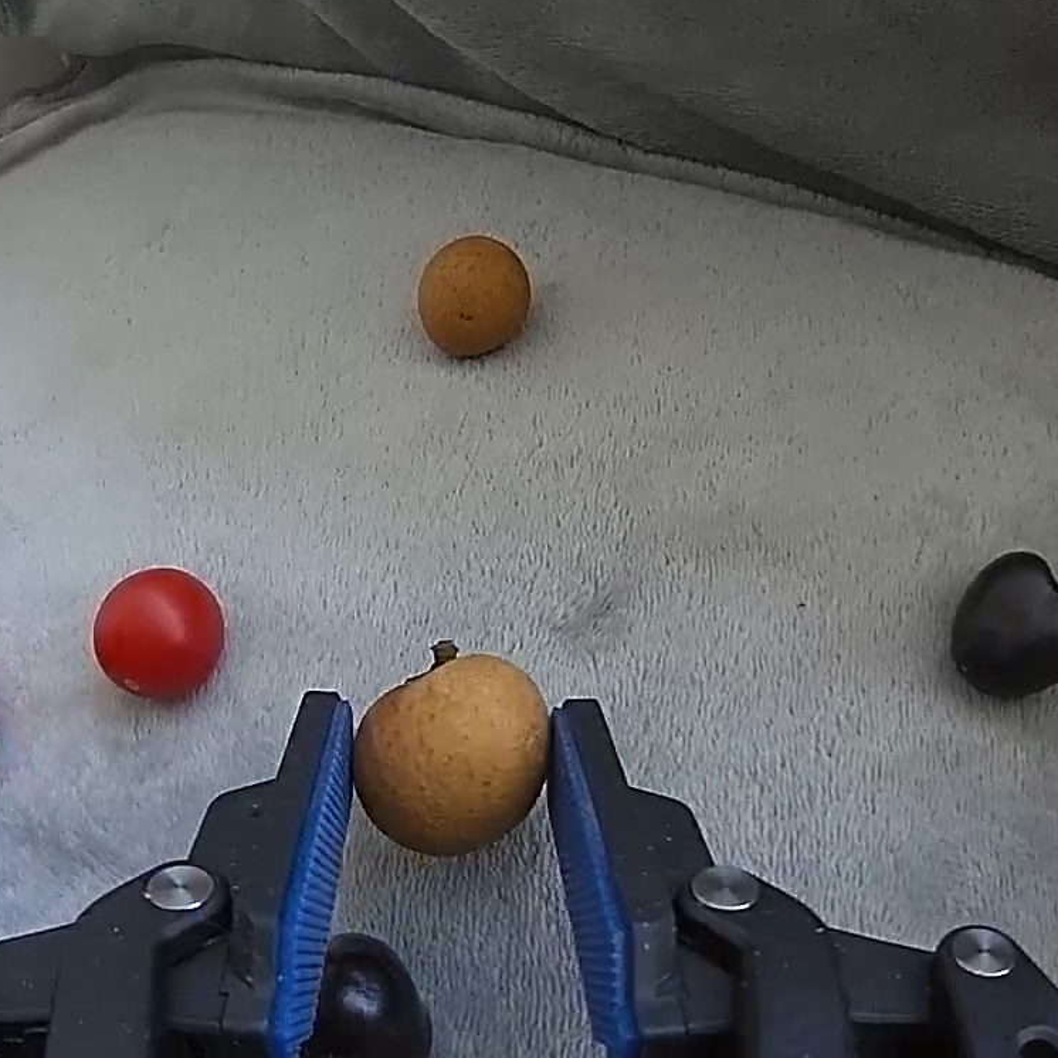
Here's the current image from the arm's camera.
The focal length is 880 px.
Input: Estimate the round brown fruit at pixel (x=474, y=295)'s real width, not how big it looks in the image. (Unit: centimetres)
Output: about 2.6 centimetres
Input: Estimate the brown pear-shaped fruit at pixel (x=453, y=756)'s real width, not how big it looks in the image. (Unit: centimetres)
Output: about 2.9 centimetres
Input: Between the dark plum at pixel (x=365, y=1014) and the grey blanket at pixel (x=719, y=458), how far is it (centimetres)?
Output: about 11.8 centimetres
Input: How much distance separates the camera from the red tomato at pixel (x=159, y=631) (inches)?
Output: about 5.9 inches
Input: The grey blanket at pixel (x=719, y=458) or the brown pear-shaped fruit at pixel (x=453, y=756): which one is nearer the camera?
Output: the brown pear-shaped fruit
